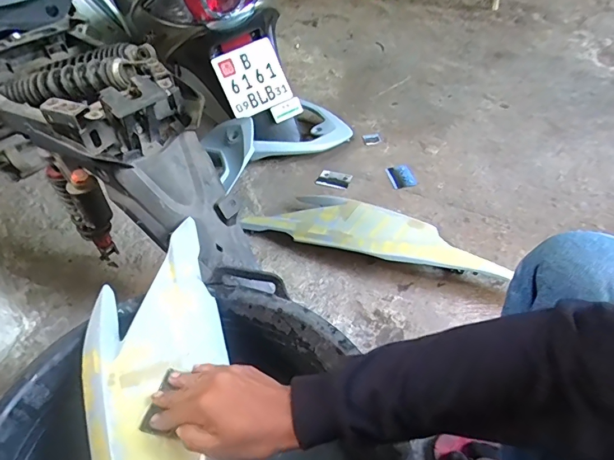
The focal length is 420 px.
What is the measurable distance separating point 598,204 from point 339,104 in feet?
2.517

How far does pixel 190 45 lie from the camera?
1119 mm

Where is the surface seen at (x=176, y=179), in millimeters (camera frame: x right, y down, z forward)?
(-215, -83, 691)

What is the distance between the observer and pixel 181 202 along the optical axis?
27.47 inches

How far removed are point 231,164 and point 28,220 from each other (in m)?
0.521

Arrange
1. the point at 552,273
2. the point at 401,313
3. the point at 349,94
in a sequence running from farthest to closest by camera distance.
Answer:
1. the point at 349,94
2. the point at 401,313
3. the point at 552,273

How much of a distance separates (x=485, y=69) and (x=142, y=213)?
1.335m

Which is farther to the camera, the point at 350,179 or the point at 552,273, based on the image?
the point at 350,179

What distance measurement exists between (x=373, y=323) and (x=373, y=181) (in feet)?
1.367

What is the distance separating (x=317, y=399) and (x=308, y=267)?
560 mm

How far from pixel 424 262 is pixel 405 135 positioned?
51.1 centimetres

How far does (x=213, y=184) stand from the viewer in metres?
0.735

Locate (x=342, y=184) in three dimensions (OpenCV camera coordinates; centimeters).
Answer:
(9.3, -12.1, 111.3)

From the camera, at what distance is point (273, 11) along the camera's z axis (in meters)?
1.110

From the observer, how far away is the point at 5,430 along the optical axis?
18.05 inches

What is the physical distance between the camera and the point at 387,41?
159.0 cm

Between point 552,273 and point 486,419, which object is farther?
point 552,273

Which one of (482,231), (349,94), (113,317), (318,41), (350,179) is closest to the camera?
(113,317)

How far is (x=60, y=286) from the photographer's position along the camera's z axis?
913 millimetres

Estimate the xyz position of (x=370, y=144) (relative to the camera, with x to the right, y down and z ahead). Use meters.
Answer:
(0.183, -0.248, 1.219)

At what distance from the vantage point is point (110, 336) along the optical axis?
511 millimetres

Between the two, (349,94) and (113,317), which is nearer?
(113,317)

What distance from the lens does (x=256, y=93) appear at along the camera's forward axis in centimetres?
113.3
